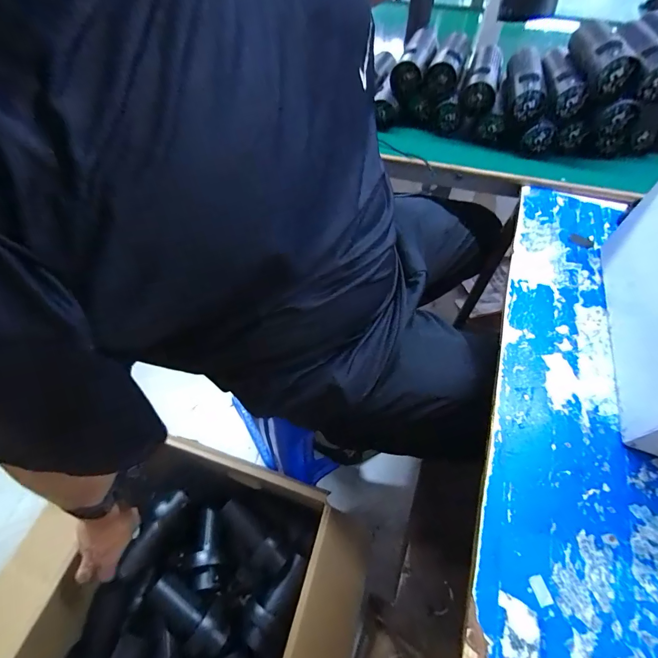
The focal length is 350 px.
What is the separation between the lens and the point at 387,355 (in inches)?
16.49

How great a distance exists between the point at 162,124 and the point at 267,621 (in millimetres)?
809

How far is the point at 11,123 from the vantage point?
139 millimetres

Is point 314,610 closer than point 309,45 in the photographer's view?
No

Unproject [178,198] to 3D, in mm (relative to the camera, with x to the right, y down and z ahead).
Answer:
(-82, -71, 192)

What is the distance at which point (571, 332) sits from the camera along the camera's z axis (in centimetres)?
42.5

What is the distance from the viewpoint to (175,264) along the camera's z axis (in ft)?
0.746

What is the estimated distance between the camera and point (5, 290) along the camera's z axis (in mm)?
171

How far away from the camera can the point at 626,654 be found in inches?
10.58

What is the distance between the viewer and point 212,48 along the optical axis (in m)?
0.170

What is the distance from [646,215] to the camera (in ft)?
1.381

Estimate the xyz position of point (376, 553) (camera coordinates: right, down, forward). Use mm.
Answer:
(118, 554, 866)

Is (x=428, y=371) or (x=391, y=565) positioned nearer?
(x=428, y=371)

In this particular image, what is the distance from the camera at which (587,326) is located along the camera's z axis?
43.0 cm

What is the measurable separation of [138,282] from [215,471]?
70.6cm

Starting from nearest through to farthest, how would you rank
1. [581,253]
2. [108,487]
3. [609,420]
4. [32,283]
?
[32,283], [609,420], [108,487], [581,253]

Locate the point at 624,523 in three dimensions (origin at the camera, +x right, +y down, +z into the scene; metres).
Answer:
(0.265, 0.175, 0.315)

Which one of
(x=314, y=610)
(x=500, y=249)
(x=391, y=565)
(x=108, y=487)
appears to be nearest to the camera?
(x=108, y=487)

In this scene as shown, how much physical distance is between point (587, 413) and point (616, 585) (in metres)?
0.151

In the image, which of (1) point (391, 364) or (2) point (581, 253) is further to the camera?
(2) point (581, 253)

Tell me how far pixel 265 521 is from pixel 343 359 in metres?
0.515

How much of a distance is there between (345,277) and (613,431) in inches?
12.42

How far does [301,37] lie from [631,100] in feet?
1.805
